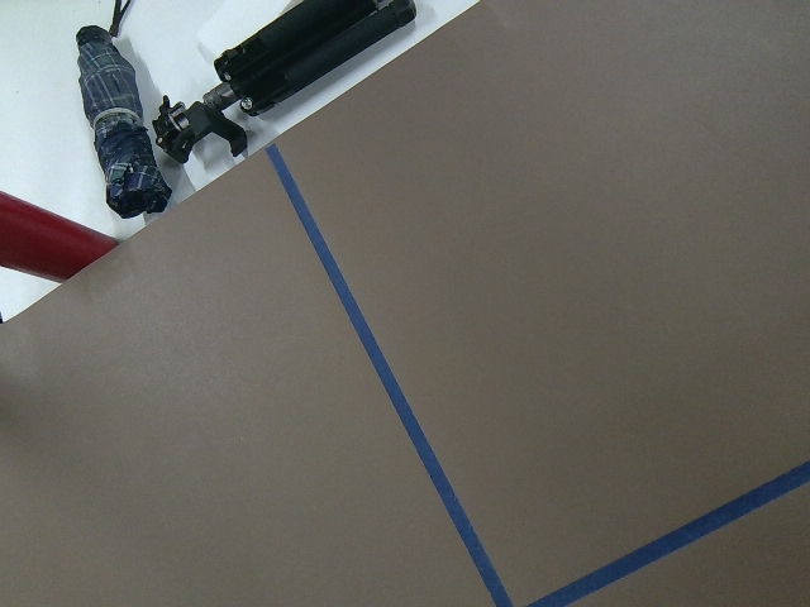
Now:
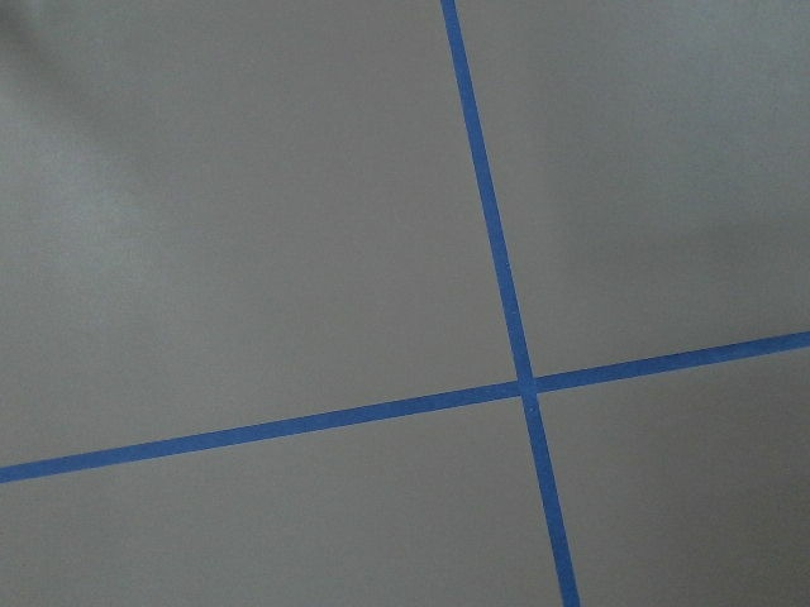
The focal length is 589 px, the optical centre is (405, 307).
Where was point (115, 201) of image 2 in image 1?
[116, 539]
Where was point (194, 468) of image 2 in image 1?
out of view
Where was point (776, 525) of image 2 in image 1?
out of view
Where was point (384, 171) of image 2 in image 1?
[322, 438]
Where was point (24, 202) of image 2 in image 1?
[49, 562]
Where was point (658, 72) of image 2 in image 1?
[535, 255]
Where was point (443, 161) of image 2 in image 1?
[369, 411]
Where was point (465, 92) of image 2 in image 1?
[368, 338]
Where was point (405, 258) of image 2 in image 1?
[365, 518]
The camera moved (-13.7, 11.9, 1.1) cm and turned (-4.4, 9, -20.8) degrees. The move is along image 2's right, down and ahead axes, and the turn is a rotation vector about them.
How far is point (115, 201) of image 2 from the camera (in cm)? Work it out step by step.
Match in image 1: (116, 539)
Lens distortion: small
Corrected for the turn = (116, 539) rotated by (4.4, -9, 20.8) degrees = (-64, 367)
Parallax in x = -64 - 115 = -179 px
Pixels from centre = -64 - 405 = -469 px
Depth = (focal length · move right - pixels from centre · move ahead) / parallax = (589 · (-13.7) - (-469) · 1.1) / (-179) = (-8069.3 - (-515.9)) / (-179) = -7553.4 / (-179) = 42.2 cm
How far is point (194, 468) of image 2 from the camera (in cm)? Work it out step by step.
Match in image 1: out of view, so can't triangulate
Estimated depth ≈ 38.2 cm
